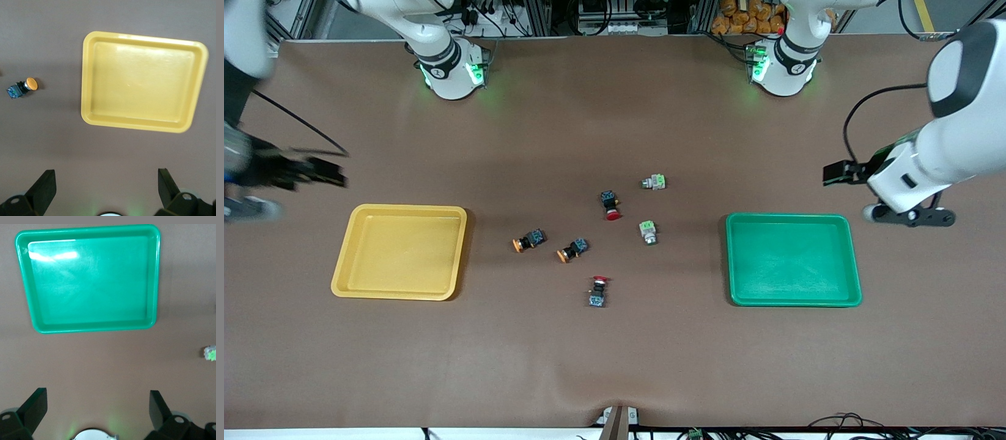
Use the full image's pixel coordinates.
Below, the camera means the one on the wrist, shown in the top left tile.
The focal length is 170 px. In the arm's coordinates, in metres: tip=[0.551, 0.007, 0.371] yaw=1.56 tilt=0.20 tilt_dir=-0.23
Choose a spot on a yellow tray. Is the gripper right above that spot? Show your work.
Yellow tray: pixel (139, 38)
Spot straight below the gripper: (118, 90)
Offset right in the picture ≈ 0.057 m
Offset up in the picture ≈ 0.143 m
Picture right, in the arm's axes = (cos(yaw), sin(yaw)) = (cos(1.56), sin(1.56)) = (0.011, 1.000)
Picture up, in the arm's axes = (-sin(yaw), cos(yaw)) = (-1.000, 0.011)
Move = offset right × picture right + offset up × picture up = 0.057 × (0.011, 1.000) + 0.143 × (-1.000, 0.011) = (-0.142, 0.059) m
Target = tip + move = (0.551, 0.007) + (-0.142, 0.059) = (0.409, 0.066) m
Distance to move = √((-0.142)² + 0.059²) = 0.154 m
Lined up (within 0.02 m)? 0.154 ≥ 0.02, so no
